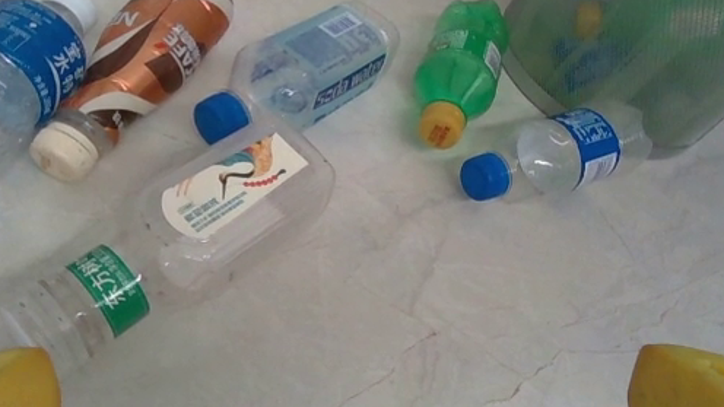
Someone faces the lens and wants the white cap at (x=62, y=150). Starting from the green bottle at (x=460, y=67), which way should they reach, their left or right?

right

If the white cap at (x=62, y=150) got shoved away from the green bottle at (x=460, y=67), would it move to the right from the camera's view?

no

